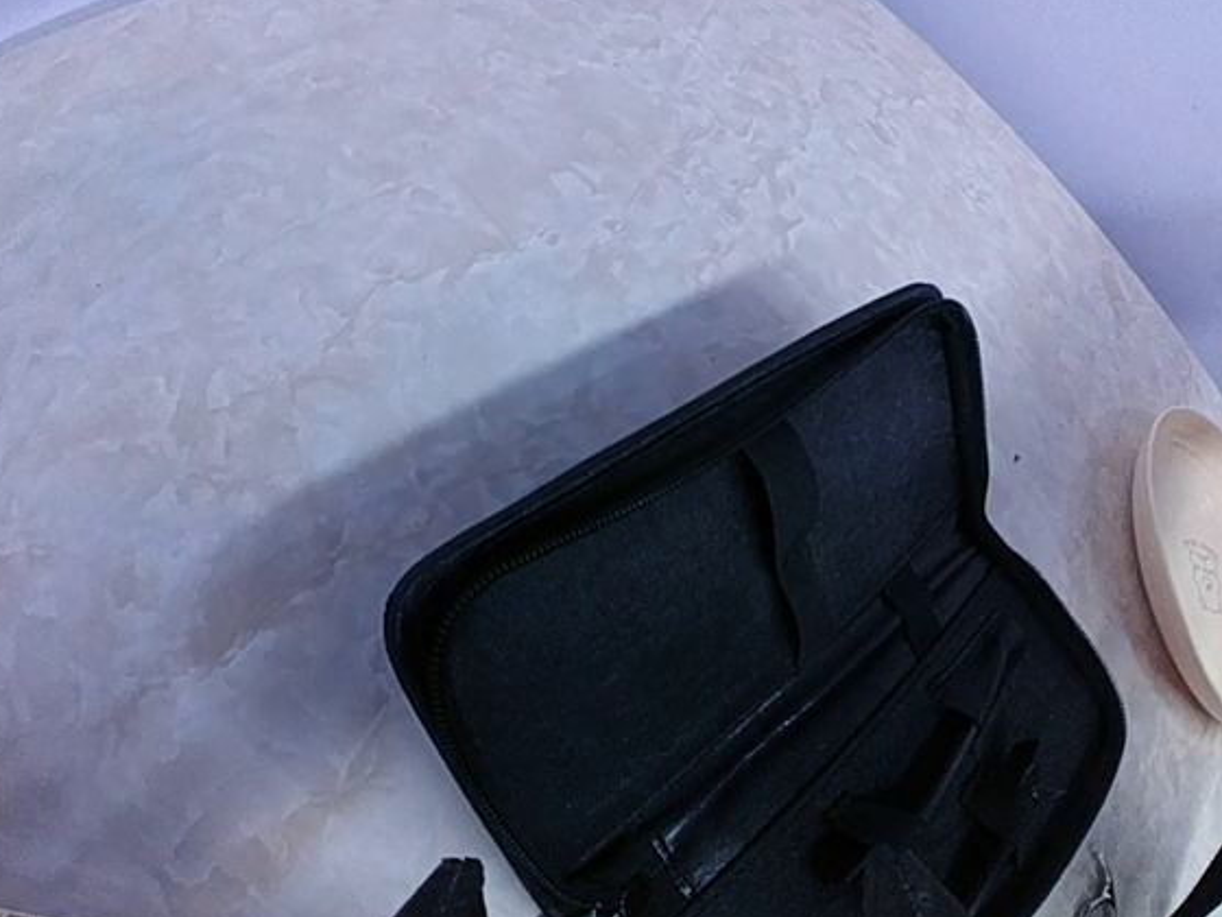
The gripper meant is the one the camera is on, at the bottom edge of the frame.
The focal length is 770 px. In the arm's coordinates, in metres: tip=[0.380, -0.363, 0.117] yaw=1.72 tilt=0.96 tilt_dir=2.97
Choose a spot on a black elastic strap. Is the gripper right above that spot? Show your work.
Black elastic strap: at (780, 457)
Where the gripper would land: (528, 875)
Offset right in the image ≈ 0.054 m
Offset up in the image ≈ 0.103 m
Image right, in the arm's axes = (cos(yaw), sin(yaw)) = (cos(1.72), sin(1.72)) = (-0.149, 0.989)
Image up, in the arm's axes = (-sin(yaw), cos(yaw)) = (-0.989, -0.149)
Move = offset right × image right + offset up × image up = 0.054 × (-0.149, 0.989) + 0.103 × (-0.989, -0.149) = (-0.110, 0.038) m
New position = tip + move = (0.380, -0.363) + (-0.110, 0.038) = (0.270, -0.325) m
Distance to move = √((-0.110)² + 0.038²) = 0.116 m
Lined up (within 0.02 m)? 0.116 ≥ 0.02, so no
